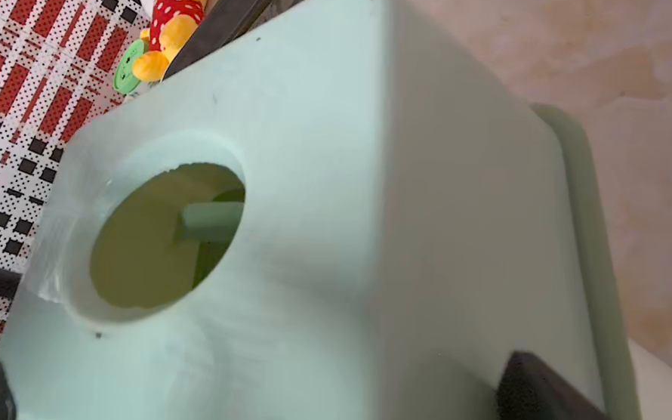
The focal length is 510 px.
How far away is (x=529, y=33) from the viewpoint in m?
0.318

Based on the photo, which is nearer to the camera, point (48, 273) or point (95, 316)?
point (95, 316)

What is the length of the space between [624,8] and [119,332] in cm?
29.0

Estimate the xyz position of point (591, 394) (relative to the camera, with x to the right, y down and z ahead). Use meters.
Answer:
(0.056, 0.037, 0.139)

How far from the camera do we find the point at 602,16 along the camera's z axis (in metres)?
0.294

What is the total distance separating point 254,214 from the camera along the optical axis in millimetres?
116

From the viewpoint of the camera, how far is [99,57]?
688mm

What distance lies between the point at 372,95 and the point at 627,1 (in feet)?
0.811

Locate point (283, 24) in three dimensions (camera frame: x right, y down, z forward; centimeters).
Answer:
(-1.4, -4.6, 13.0)

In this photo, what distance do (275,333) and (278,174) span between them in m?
0.032

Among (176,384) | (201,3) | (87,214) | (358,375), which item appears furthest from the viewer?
(201,3)

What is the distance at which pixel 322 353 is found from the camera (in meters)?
0.095

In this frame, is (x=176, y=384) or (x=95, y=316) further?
(x=95, y=316)

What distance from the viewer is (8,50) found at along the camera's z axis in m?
0.602

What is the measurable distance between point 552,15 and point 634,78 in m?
0.061

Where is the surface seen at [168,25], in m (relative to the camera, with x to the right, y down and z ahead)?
(-0.177, -0.182, 0.497)

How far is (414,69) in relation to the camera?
0.371 feet

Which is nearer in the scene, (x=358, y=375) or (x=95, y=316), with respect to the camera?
(x=358, y=375)

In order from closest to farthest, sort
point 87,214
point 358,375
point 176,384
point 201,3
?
point 358,375
point 176,384
point 87,214
point 201,3

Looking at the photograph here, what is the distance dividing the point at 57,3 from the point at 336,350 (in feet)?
2.358

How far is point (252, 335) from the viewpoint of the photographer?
0.346ft

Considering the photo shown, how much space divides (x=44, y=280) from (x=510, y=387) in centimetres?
14.5

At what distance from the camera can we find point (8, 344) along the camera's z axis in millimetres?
167
